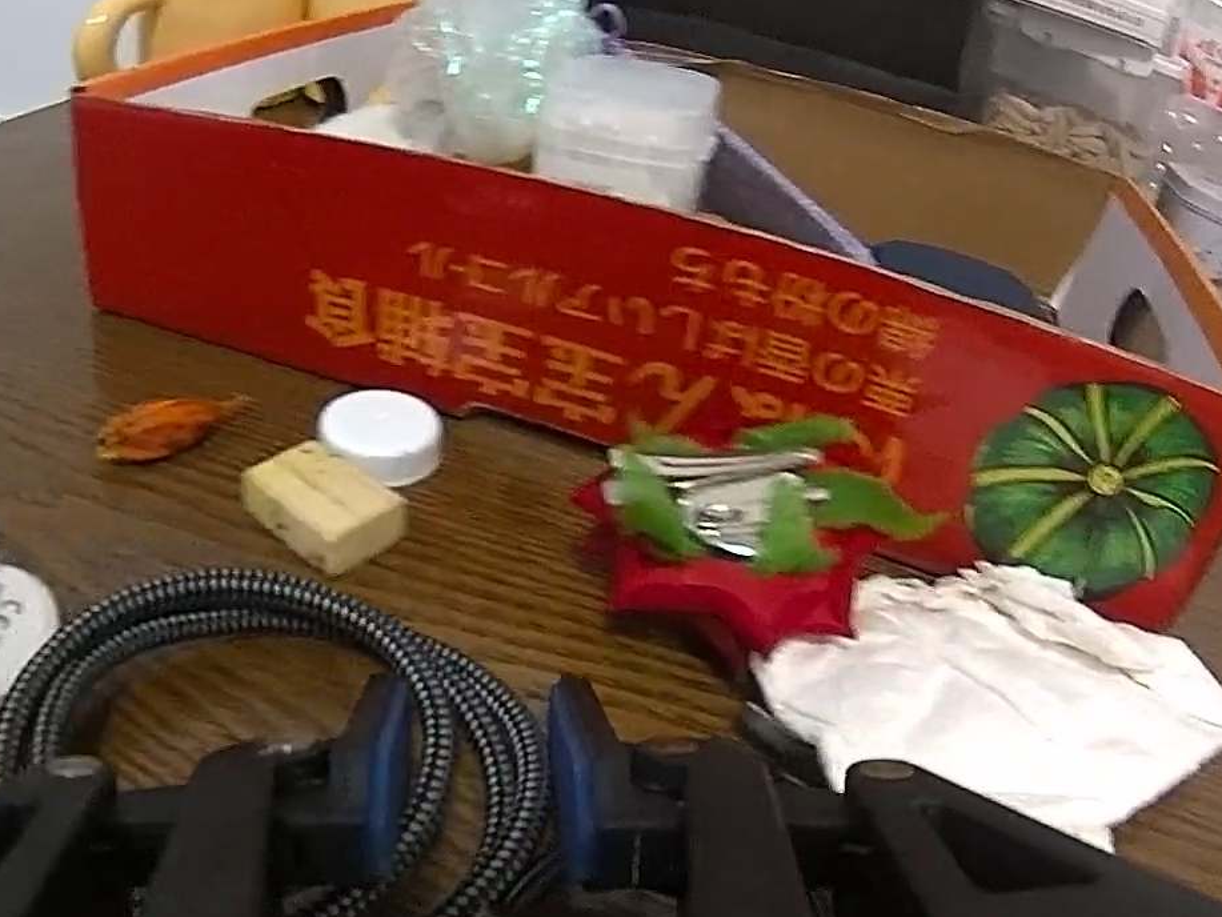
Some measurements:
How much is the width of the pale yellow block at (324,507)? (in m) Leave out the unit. 0.023
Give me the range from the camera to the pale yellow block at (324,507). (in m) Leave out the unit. 0.209
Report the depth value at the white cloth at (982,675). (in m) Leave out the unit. 0.173
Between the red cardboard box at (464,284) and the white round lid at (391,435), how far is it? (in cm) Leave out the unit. 4.0
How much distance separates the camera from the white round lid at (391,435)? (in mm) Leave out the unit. 237
